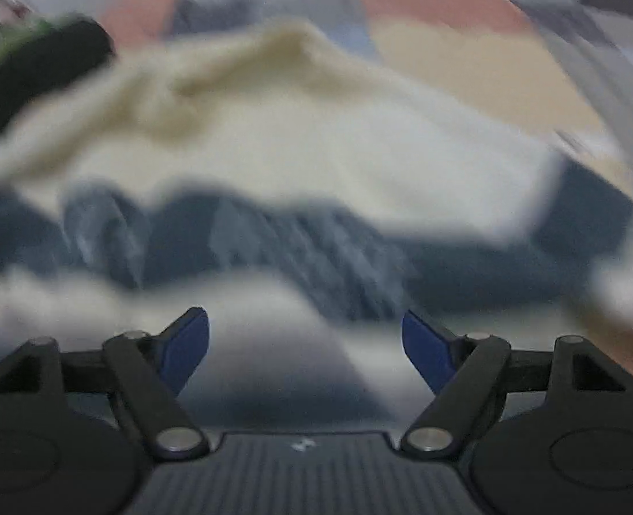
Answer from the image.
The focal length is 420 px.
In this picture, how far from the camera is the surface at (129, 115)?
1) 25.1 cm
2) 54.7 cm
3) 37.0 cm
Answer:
3
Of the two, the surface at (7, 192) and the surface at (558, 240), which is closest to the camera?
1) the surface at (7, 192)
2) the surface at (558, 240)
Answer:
2
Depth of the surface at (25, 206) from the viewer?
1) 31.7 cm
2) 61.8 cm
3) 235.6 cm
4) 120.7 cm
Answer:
1
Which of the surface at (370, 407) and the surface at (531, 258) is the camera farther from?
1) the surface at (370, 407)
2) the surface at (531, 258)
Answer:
2
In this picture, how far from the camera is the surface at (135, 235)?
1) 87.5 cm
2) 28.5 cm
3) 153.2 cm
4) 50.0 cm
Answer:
2
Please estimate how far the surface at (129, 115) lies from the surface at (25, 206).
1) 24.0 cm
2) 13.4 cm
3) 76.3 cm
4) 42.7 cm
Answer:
2
